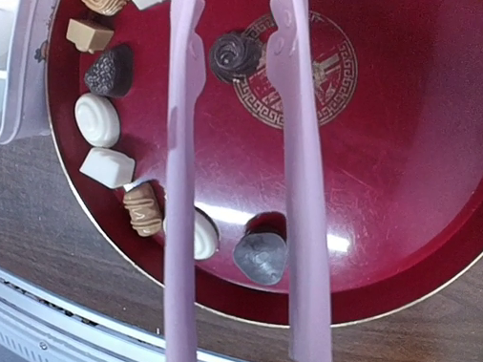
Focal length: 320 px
[request] Which horizontal direction does the red tray near (430, 81) take toward the chocolate near (138, 201) in this image, right or left?
[reply] left
[request] Which way, up or down in the image, would the chocolate near (138, 201) have to slide to end up at the red tray near (430, 81)?
[reply] up
